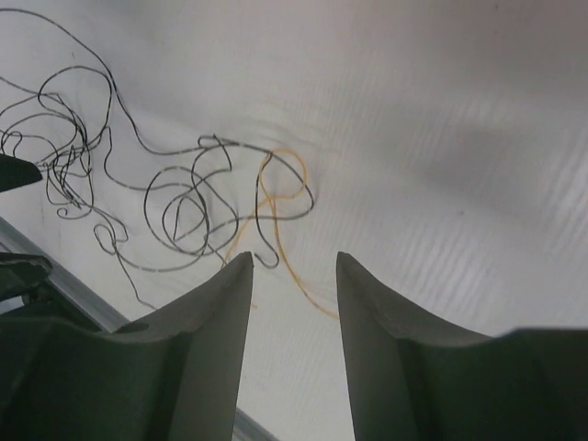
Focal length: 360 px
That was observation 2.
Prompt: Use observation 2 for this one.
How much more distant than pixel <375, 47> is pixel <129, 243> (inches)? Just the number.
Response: 6.8

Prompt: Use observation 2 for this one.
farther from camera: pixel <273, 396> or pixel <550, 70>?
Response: pixel <273, 396>

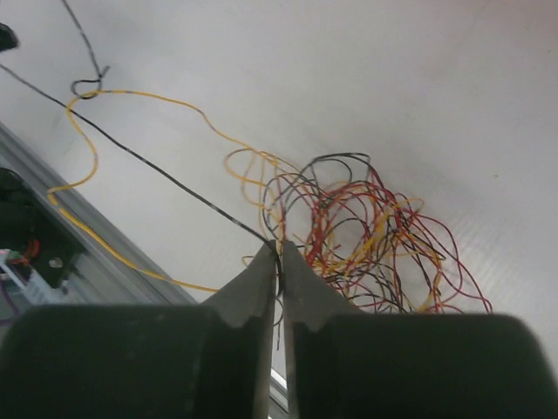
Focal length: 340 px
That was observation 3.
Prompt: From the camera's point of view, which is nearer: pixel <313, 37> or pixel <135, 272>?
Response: pixel <313, 37>

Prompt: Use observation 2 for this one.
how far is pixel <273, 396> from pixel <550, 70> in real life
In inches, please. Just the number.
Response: 12.2

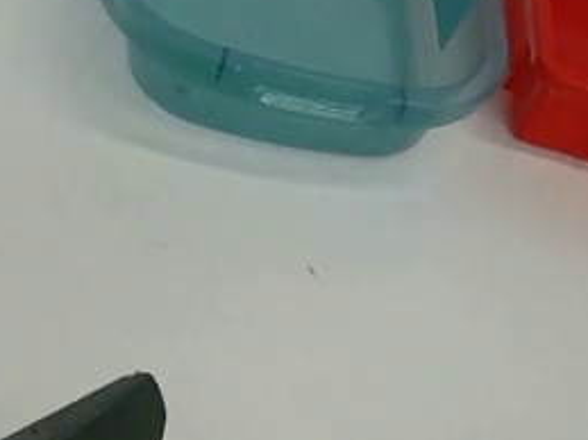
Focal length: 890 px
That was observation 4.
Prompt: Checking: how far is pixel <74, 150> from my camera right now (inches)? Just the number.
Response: 21.1

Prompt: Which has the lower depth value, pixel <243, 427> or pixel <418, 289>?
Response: pixel <243, 427>

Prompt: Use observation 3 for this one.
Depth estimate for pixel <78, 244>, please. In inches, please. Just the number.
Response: 16.7

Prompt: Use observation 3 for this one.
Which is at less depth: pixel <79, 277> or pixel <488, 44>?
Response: pixel <488, 44>

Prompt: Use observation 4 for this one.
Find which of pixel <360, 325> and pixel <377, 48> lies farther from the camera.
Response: pixel <377, 48>

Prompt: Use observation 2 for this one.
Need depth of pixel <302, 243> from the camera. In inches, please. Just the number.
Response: 10.5

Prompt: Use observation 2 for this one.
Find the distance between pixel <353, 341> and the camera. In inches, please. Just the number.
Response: 4.4

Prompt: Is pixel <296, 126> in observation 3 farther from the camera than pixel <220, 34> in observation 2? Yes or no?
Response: Yes.

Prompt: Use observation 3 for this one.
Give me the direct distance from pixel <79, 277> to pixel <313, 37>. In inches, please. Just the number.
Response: 15.7

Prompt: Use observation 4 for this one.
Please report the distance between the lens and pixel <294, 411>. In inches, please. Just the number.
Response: 18.2

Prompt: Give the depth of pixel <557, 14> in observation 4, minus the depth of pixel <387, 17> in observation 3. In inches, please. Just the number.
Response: 16.6

